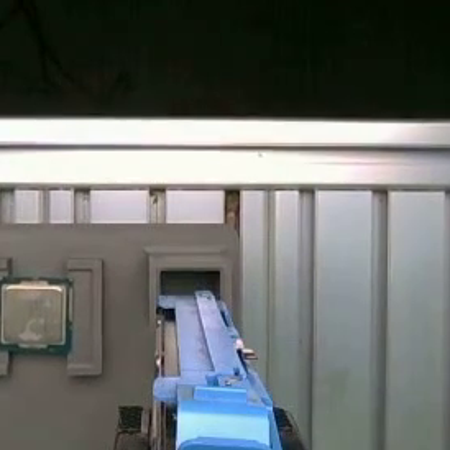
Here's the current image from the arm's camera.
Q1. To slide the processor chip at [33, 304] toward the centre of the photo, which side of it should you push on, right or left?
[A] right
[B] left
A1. [B]

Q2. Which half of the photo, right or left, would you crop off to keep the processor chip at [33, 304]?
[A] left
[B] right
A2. [B]

